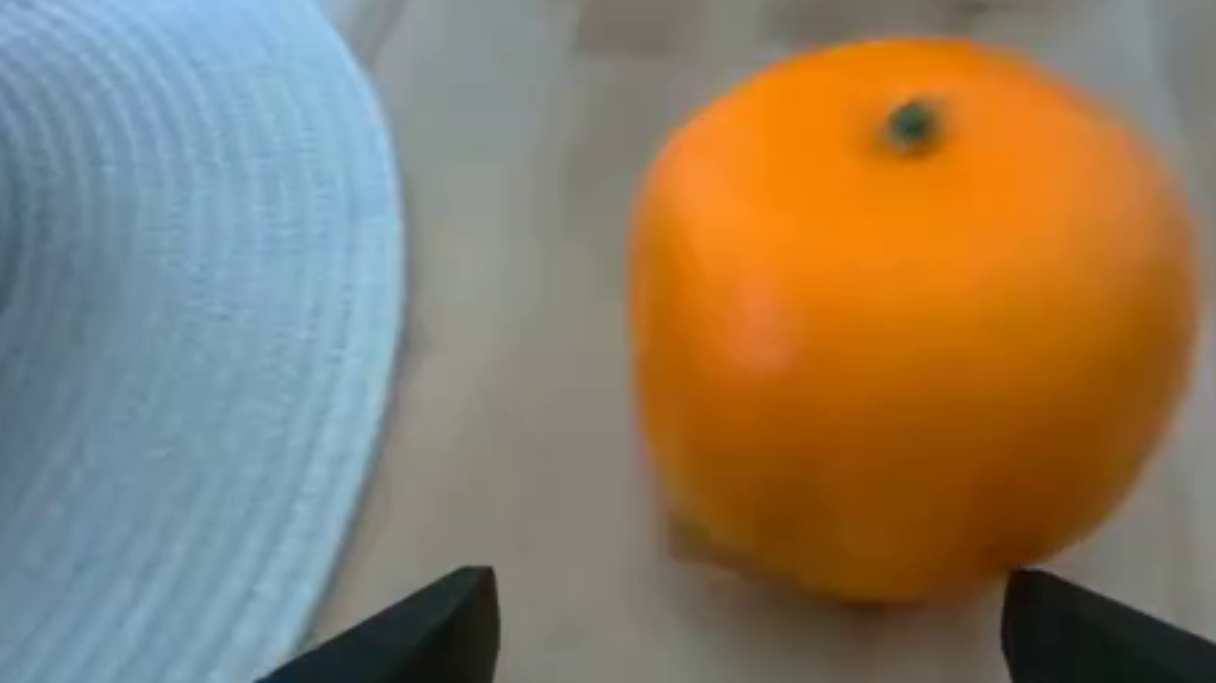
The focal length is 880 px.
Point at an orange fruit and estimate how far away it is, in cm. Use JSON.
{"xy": [918, 278], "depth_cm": 9.7}
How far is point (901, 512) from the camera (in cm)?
10.5
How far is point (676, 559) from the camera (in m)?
0.141
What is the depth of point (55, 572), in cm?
13.6
